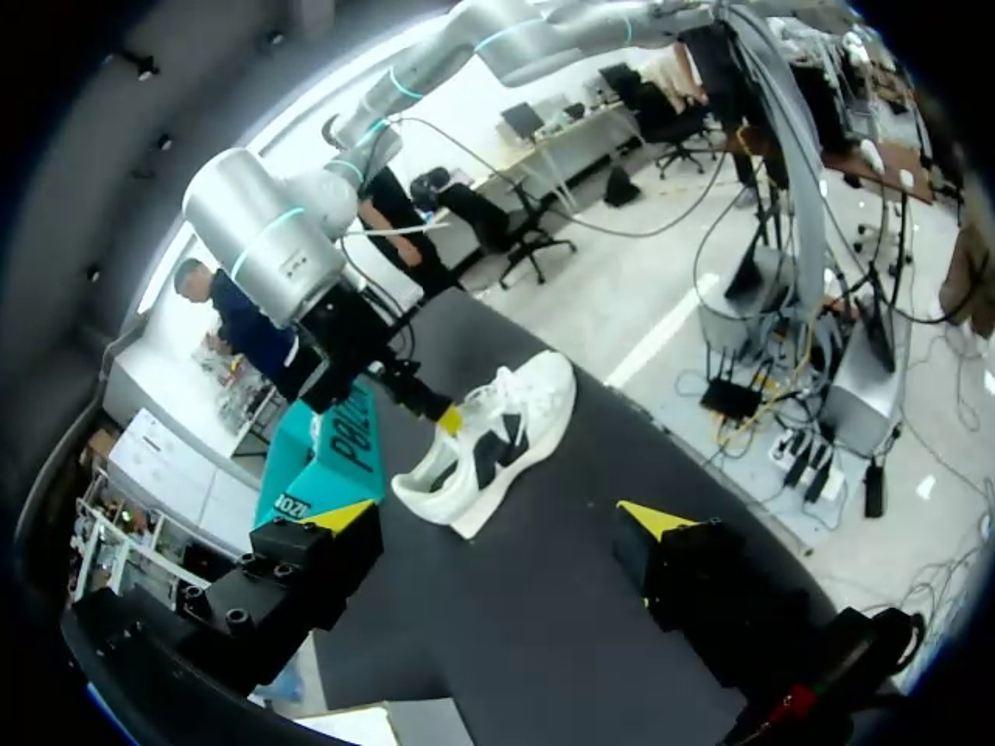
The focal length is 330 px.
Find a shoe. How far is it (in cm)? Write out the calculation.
Location: (516, 418)
Endpoints: (421, 518), (569, 362)
Size in pixels = sqrt((569 - 421)^2 + (518 - 362)^2) = 215 px
Actual size: about 27.5 cm
Depth = focal length * actual size / size in pixels = 330 * 27.5 / 215 = 42.2 cm
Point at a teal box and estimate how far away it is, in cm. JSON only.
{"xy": [327, 473], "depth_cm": 48.5}
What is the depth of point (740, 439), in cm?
79.4
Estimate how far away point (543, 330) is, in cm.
195.9
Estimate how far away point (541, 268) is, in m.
2.47
